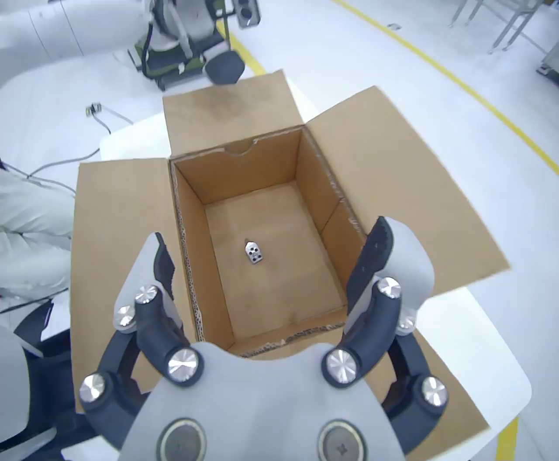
Q1. Work out how far point x=172, y=433 is from the camera's viewpoint.
A1. 0.05 meters

Q2. What depth does the camera see point x=377, y=53 at?
A2. 1.68 meters

Q3. Find the depth of point x=443, y=253.
A3. 0.22 meters

Q4. How far apart are point x=172, y=433 and point x=443, y=253 in real space, point to point?
A4. 0.28 meters

